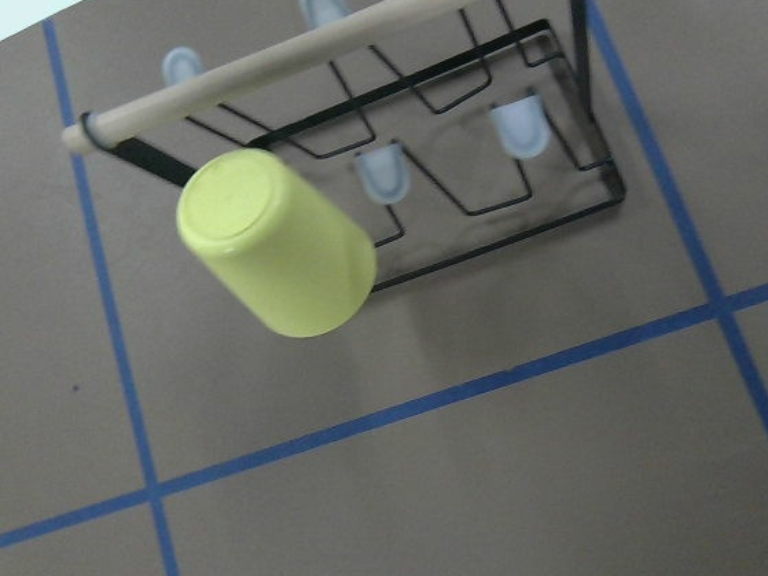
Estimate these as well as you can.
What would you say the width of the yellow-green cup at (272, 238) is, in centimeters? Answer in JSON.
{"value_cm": 6.3}
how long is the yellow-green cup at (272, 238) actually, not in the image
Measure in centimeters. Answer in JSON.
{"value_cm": 10.5}
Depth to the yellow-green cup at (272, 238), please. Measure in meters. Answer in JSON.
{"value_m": 0.283}
